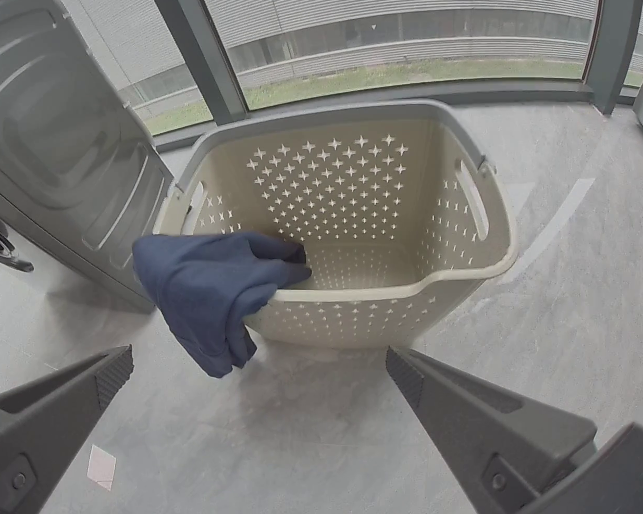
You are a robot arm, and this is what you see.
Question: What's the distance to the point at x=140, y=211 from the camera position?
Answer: Close to 533 mm.

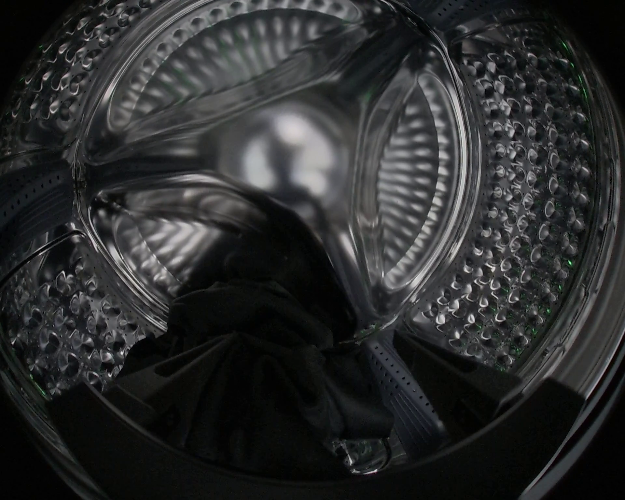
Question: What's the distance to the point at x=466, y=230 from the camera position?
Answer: Close to 197 mm.

